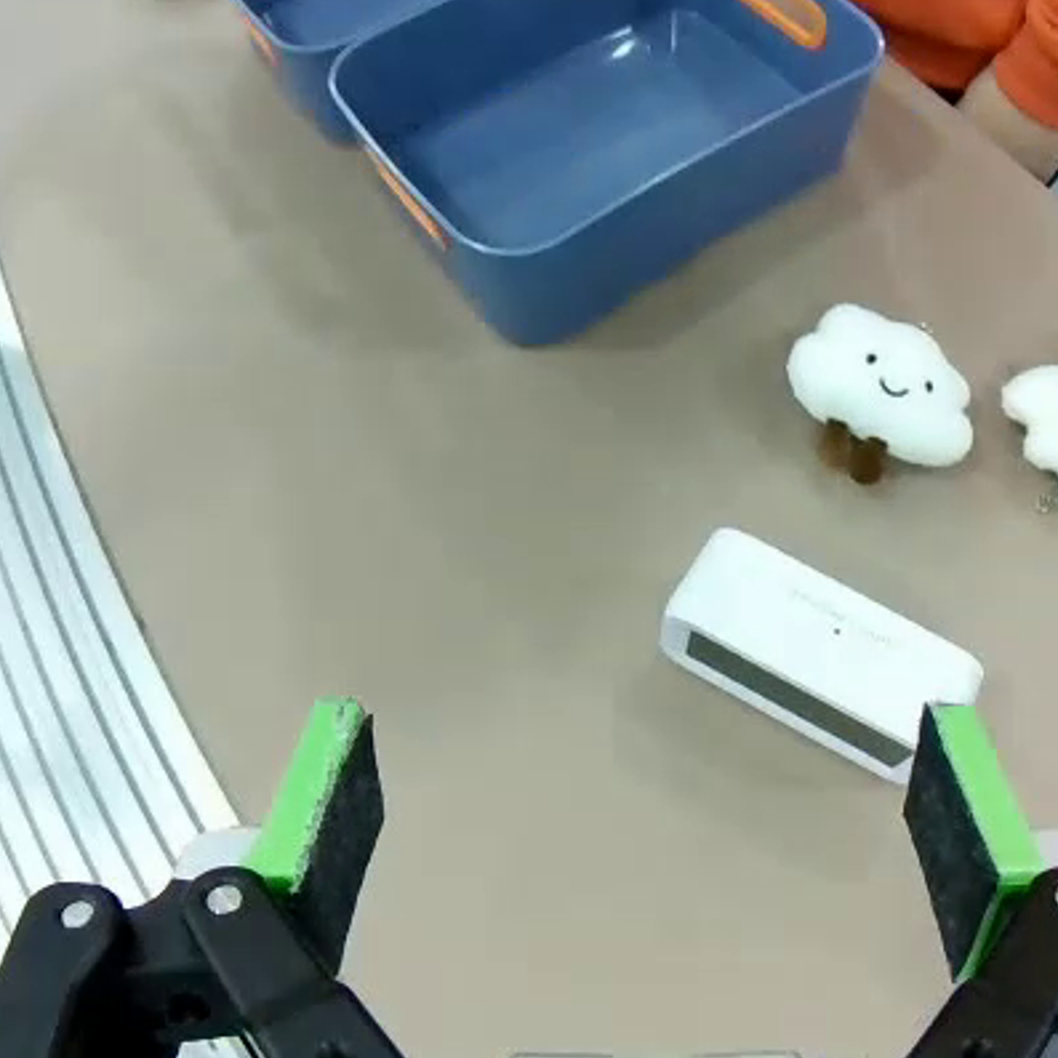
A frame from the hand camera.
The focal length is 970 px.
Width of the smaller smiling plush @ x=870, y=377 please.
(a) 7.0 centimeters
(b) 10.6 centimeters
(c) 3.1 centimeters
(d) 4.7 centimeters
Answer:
(a) 7.0 centimeters
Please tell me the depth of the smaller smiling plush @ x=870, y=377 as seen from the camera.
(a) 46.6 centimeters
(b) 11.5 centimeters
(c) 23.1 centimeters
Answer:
(a) 46.6 centimeters
